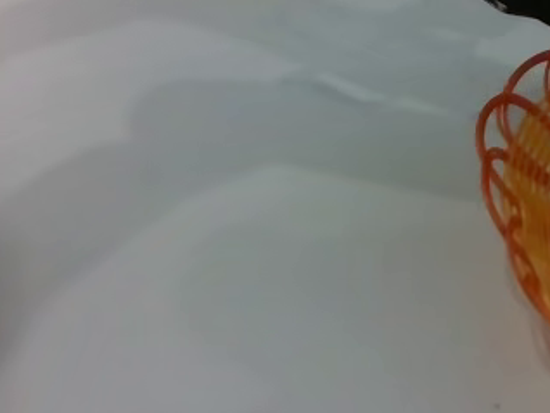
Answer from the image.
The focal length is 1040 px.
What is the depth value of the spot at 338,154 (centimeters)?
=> 45.2
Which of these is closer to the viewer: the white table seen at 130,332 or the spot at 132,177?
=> white table seen at 130,332
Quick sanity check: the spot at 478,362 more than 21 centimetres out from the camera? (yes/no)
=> yes
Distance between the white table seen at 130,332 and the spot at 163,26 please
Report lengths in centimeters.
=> 24.9
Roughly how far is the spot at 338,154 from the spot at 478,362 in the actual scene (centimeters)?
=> 13.9
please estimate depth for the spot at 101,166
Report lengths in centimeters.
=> 46.4
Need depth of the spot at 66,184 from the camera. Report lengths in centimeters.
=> 45.6
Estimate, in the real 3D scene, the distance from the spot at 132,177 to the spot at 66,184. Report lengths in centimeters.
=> 2.8
